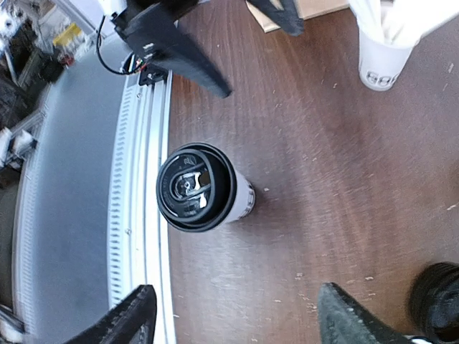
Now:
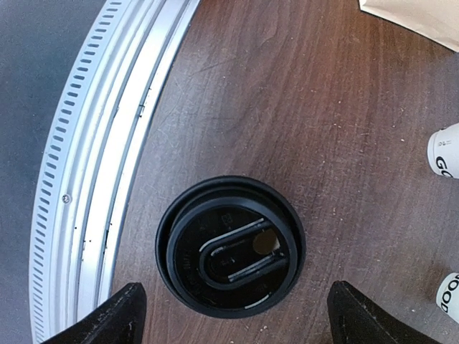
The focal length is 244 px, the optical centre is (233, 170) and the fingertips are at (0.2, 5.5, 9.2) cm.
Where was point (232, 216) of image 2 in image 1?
[189, 160]
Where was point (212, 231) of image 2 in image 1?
[178, 167]
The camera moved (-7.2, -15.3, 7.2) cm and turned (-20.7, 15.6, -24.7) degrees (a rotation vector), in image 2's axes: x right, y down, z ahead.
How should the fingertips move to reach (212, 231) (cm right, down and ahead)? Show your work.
In image 1: (178, 167)
Lens distortion: small
With the camera's turn undone = (178, 167) rotated by (20.7, -15.6, 24.7) degrees = (123, 26)
Disparity in y = 26 - 231 = -205 px
Pixels from centre = 26 - 170 = -144 px
Depth = (focal length · move down - pixels from centre · move ahead) / disparity = (244 · (-15.3) - (-144) · 7.2) / (-205) = (-3733.2 - (-1036.8)) / (-205) = -2696.4 / (-205) = 13.2 cm
Right of the camera = (x - centre x) · depth / focal length = (212 - 233) · 13.2 / 244 = -1.1 cm
Down from the camera = (y - centre y) · depth / focal length = (231 - 170) · 13.2 / 244 = 3.3 cm
Offset = (right, down, depth) - fingertips = (-1.1, 3.3, 13.2) - (0.2, 5.5, 9.2) = (-1.3, -2.2, 4.0) cm
Would the fingertips close on that exact spot? no
